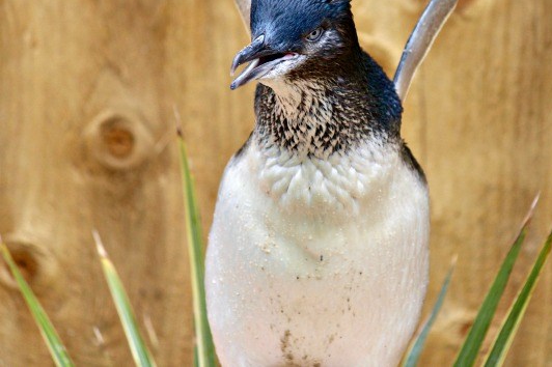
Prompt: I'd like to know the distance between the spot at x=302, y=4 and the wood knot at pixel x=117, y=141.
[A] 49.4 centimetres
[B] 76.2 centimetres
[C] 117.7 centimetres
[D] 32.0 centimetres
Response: [D] 32.0 centimetres

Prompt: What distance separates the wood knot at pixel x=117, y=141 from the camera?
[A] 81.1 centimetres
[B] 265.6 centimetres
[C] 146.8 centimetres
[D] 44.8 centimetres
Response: [A] 81.1 centimetres

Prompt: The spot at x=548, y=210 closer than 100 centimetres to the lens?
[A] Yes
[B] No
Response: [A] Yes

